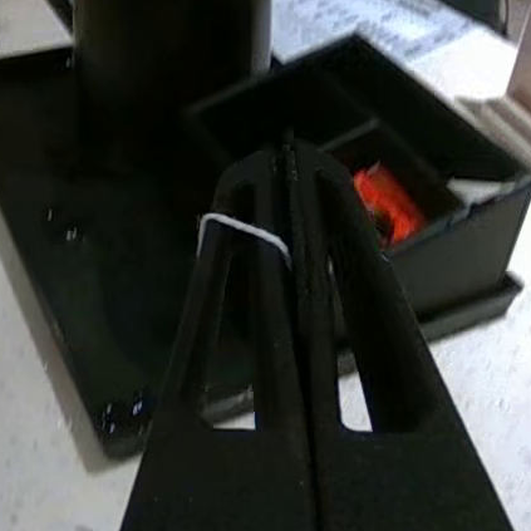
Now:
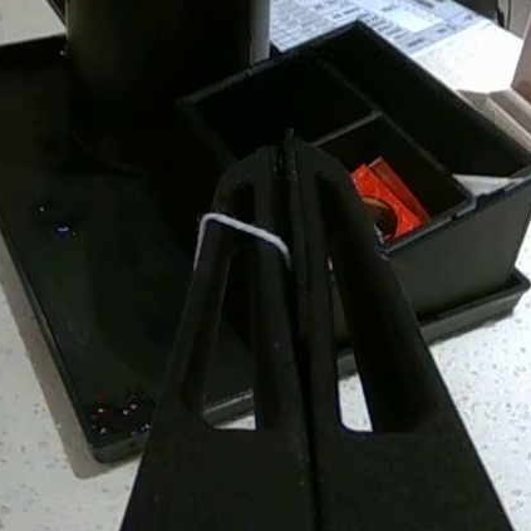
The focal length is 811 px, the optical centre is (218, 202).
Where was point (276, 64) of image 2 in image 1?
[278, 75]
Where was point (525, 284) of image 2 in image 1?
[517, 286]
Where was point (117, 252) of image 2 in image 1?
[124, 257]
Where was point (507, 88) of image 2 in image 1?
[502, 95]
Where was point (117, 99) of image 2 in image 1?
[123, 109]
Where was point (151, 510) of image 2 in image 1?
on the gripper
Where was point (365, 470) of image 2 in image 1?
on the gripper
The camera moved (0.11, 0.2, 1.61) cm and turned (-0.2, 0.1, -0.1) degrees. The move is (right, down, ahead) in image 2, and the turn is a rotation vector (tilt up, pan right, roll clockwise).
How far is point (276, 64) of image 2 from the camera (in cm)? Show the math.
Match in image 1: (278, 75)
Lens distortion: small
With the camera's turn undone = (278, 75) rotated by (0.2, -0.1, 0.1) degrees = (277, 72)
Parallax in y = 72 - 64 = 8 px, too small to triangulate
Depth ≈ 47.6 cm
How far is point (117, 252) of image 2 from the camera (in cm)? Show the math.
Match in image 1: (124, 257)
Lens distortion: small
With the camera's turn undone = (124, 257) rotated by (0.2, -0.1, 0.1) degrees = (122, 254)
Parallax in x = 122 - 117 = 5 px, too small to triangulate
Depth ≈ 45.6 cm
